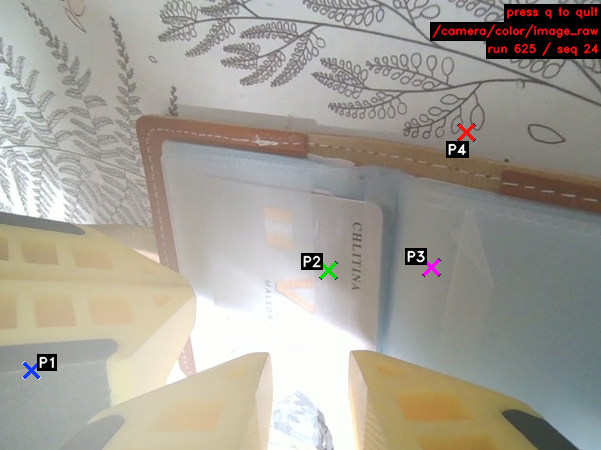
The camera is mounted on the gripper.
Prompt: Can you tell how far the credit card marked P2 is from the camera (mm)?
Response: ~101 mm

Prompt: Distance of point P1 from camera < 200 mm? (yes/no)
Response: Yes

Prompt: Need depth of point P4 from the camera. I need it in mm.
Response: ~79 mm

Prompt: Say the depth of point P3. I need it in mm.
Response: ~89 mm

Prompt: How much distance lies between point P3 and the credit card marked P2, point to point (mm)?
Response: ~25 mm

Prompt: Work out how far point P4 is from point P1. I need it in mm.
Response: ~94 mm

